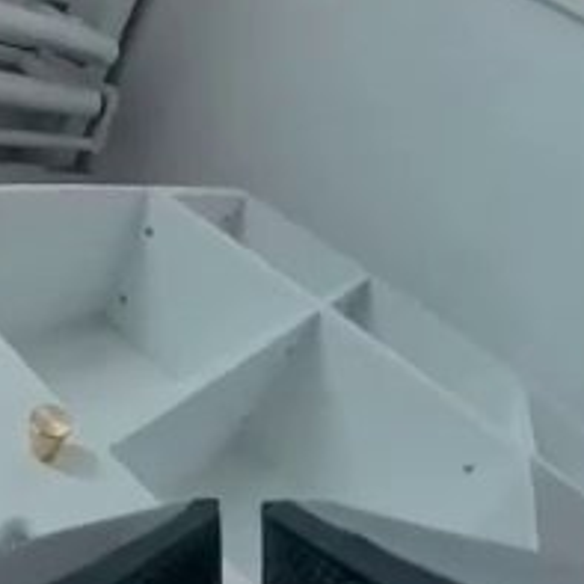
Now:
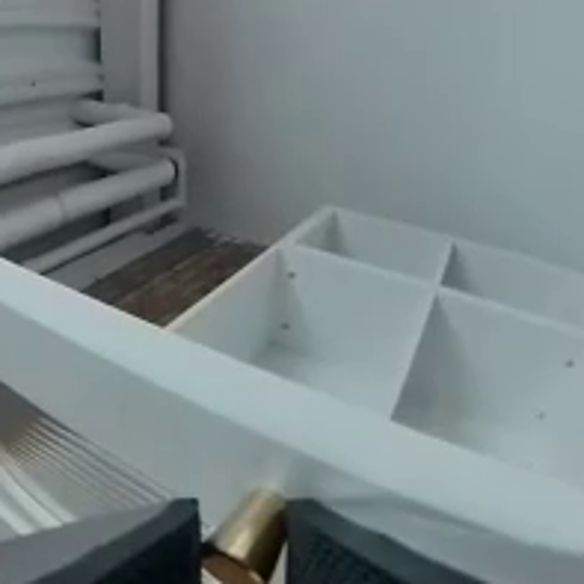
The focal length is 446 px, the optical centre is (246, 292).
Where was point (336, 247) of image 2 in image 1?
[228, 228]
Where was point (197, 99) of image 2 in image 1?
[160, 46]
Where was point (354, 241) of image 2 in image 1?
[253, 232]
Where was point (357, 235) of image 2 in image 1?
[259, 227]
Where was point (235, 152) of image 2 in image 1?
[177, 117]
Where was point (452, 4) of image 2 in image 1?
[463, 34]
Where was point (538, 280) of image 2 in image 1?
[456, 358]
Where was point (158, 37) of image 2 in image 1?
out of view
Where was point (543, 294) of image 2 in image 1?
[458, 378]
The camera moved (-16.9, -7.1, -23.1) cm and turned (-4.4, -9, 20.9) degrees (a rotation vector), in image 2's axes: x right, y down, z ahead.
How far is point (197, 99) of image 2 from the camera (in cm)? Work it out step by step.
Same point in image 1: (160, 46)
Lens distortion: too large to triangulate
Estimated depth: about 154.2 cm
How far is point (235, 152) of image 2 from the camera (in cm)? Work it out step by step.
Same point in image 1: (177, 117)
Lens distortion: too large to triangulate
Estimated depth: about 155.2 cm
